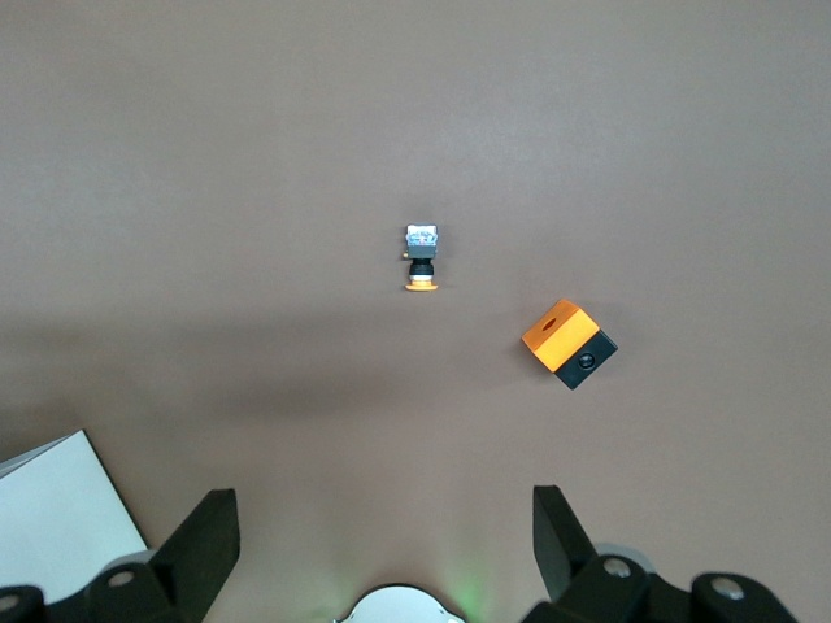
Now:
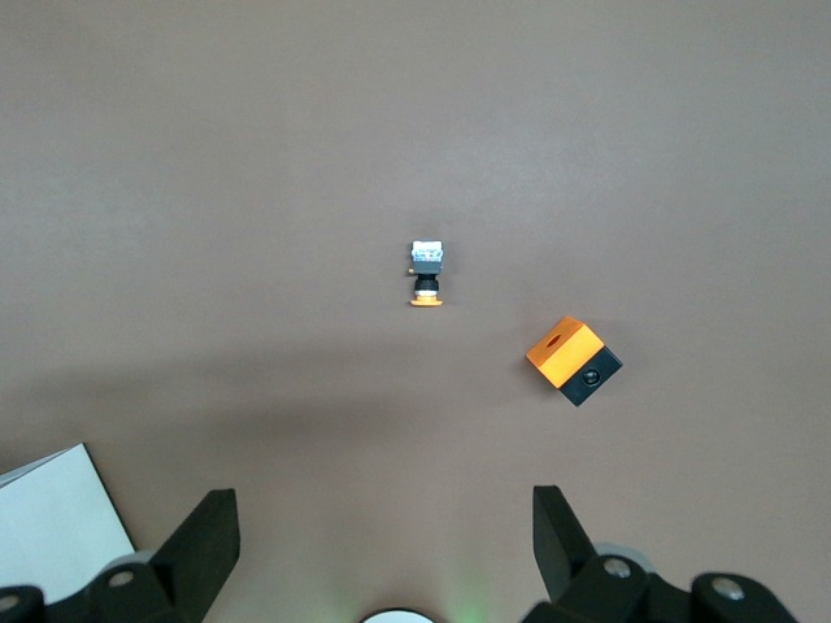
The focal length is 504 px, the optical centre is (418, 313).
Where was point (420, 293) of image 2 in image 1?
[414, 278]
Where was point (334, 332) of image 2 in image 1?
[329, 317]
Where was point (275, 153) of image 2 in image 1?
[266, 136]
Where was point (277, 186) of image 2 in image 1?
[268, 169]
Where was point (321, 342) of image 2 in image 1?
[316, 327]
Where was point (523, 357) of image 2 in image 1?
[519, 340]
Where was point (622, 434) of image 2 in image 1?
[617, 415]
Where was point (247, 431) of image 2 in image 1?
[244, 416]
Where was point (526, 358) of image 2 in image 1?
[522, 342]
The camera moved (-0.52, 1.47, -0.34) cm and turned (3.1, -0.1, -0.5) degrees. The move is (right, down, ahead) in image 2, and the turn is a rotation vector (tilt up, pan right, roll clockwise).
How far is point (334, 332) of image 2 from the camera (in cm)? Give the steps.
Match in image 1: (329, 317)
Lens distortion: small
Corrected for the turn = (329, 317) rotated by (-3.1, 0.1, 0.5) degrees = (330, 344)
Shift in y = 344 - 332 = 12 px
Pixels from centre = 344 - 313 = 31 px
Depth = (focal length × move down - pixels from centre × move ahead) / shift = (504 × 1.47 - 31 × (-0.34)) / 12 = (740.88 - (-10.54)) / 12 = 751.42 / 12 = 62.6 cm
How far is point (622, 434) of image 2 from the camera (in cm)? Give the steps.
Match in image 1: (617, 415)
Lens distortion: small
Corrected for the turn = (617, 415) rotated by (-3.1, 0.1, 0.5) degrees = (620, 446)
Shift in y = 446 - 434 = 12 px
Pixels from centre = 446 - 313 = 133 px
Depth = (focal length × move down - pixels from centre × move ahead) / shift = (504 × 1.47 - 133 × (-0.34)) / 12 = (740.88 - (-45.22)) / 12 = 786.1 / 12 = 65.5 cm
